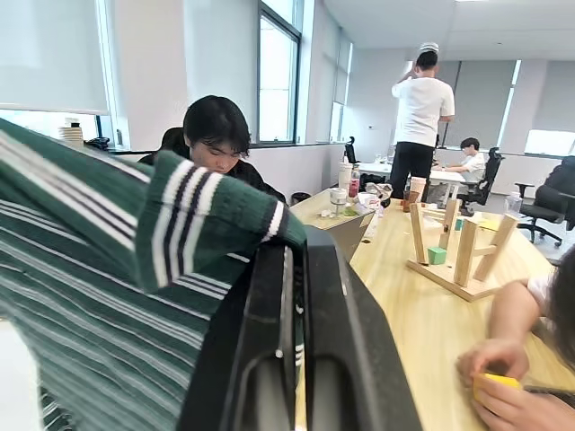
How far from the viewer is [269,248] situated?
76 millimetres

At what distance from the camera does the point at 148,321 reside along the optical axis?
11.7 centimetres

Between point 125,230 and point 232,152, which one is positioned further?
point 232,152

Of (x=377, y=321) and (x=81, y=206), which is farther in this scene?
(x=81, y=206)

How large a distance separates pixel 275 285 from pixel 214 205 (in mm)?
28

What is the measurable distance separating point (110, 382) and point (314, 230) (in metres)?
0.163

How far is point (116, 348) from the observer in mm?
138

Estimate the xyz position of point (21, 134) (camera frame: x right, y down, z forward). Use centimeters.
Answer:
(-11.2, -4.0, 11.3)

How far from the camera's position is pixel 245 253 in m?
0.082

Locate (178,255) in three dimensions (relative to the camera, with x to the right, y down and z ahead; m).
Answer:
(-0.033, 0.008, 0.082)

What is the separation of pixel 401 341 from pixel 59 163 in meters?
0.525

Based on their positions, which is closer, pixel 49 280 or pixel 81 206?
pixel 81 206

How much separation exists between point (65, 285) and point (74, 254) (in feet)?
0.082

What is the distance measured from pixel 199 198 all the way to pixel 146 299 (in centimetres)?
6.0

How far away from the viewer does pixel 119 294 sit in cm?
11.5

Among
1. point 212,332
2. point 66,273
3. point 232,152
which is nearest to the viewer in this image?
point 212,332

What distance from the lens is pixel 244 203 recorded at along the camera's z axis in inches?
3.03

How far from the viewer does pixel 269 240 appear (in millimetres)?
78

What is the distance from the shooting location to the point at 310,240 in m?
0.080

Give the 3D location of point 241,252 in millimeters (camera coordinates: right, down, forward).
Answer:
(-14, 7, 81)

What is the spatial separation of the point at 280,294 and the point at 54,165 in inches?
4.15

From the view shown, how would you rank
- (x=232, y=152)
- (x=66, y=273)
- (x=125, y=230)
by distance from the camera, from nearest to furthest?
(x=125, y=230)
(x=66, y=273)
(x=232, y=152)

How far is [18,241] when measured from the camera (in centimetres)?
13.2
